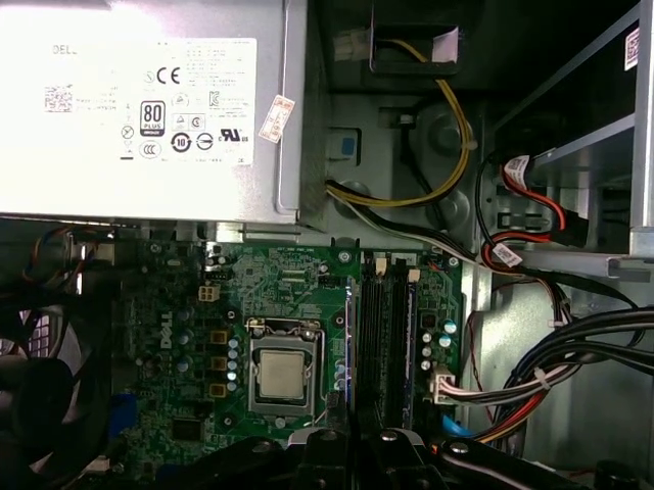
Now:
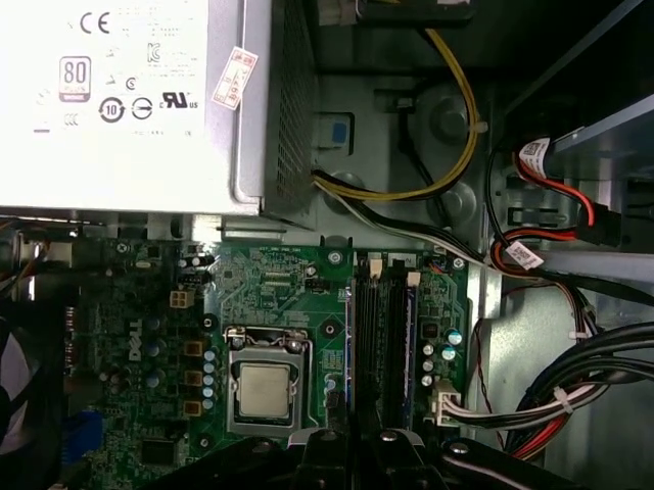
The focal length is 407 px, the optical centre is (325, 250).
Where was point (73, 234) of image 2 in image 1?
[110, 235]
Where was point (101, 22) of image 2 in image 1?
[173, 75]
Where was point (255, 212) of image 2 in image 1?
[292, 222]
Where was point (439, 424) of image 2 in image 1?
[436, 402]
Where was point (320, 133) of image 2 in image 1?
[331, 146]
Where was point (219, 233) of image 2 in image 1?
[240, 235]
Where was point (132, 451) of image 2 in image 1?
[163, 429]
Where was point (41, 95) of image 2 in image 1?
[126, 130]
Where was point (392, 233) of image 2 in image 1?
[395, 235]
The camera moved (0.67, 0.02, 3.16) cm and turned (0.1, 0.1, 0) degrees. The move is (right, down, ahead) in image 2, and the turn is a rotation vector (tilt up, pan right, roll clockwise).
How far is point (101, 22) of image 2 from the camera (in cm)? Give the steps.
Same point in image 1: (173, 75)
Lens distortion: small
Corrected for the turn = (173, 75) rotated by (-0.1, -0.1, 0) degrees = (172, 76)
Parallax in x = 172 - 101 = 71 px
Pixels from centre = 172 - 325 = -153 px
Depth = (focal length · move right - pixels from centre · move ahead) / parallax = (407 · 0.67 - (-153) · 3.16) / 71 = (272.69 - (-483.48)) / 71 = 756.17 / 71 = 10.7 cm
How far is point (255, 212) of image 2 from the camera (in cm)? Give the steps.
Same point in image 1: (292, 222)
Lens distortion: small
Corrected for the turn = (292, 222) rotated by (-0.1, -0.1, 0) degrees = (291, 223)
Parallax in x = 291 - 255 = 36 px
Pixels from centre = 291 - 325 = -34 px
Depth = (focal length · move right - pixels from centre · move ahead) / parallax = (407 · 0.67 - (-34) · 3.16) / 36 = (272.69 - (-107.44)) / 36 = 380.13 / 36 = 10.6 cm
